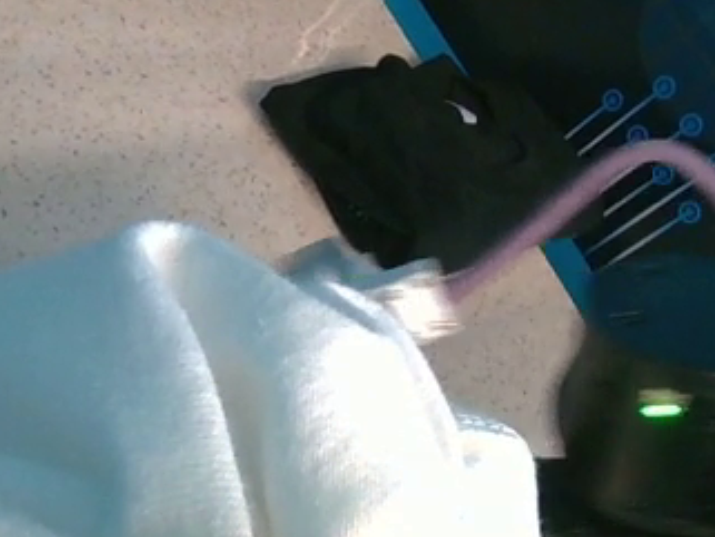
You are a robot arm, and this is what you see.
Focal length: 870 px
The point at 315,181 sits 0.599 m from the camera.
The photo places the point at 671,38 at a depth of 0.696 m.
From the point at 575,480 to the point at 368,402 it is 0.194 m.
The estimated depth of the point at 56,301 from the camera is 0.087 m.
